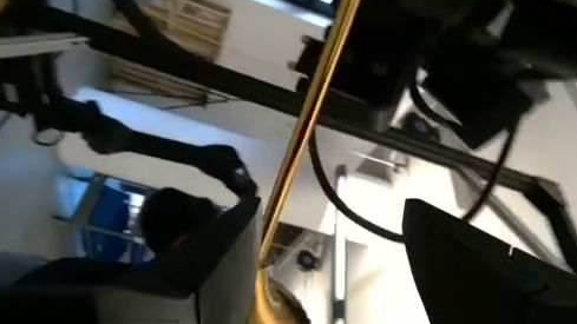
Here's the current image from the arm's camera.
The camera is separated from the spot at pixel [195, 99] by 3.89 metres.
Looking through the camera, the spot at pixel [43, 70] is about 0.69 metres away.
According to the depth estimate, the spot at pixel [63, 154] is 3.52 metres from the camera.
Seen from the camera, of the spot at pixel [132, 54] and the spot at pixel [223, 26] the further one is the spot at pixel [223, 26].
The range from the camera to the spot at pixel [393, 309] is 3.08 metres.
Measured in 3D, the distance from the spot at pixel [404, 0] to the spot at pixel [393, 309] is 3.27 metres.
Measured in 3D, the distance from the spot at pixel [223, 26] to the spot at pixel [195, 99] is 0.88 metres.
